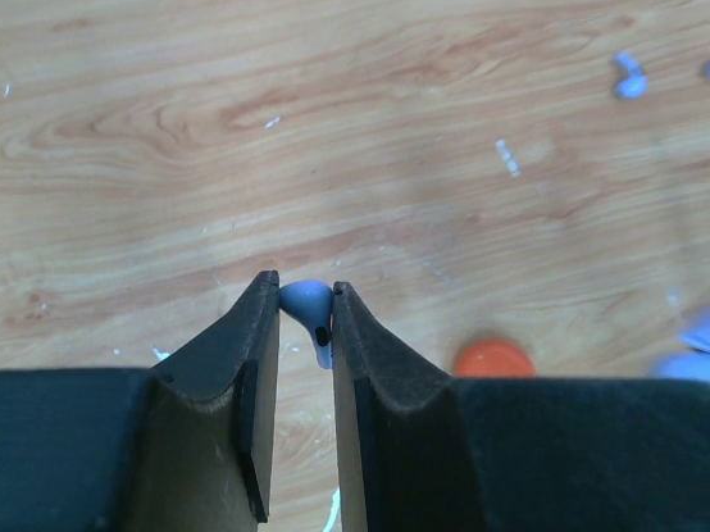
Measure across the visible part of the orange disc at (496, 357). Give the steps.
Actual size ≈ 4.3 cm
Edges: (456, 357), (528, 357)
Apparent size = 528 - 456 = 72 px
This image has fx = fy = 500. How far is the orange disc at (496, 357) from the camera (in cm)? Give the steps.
Depth = focal length · actual size / apparent size = 500 · 4.3 / 72 = 29.9 cm
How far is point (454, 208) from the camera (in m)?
0.324
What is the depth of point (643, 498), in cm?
2.9
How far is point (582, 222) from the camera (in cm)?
33.0
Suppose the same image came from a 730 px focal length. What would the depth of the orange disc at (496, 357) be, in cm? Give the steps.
Depth = focal length · actual size / apparent size = 730 · 4.3 / 72 = 43.6 cm
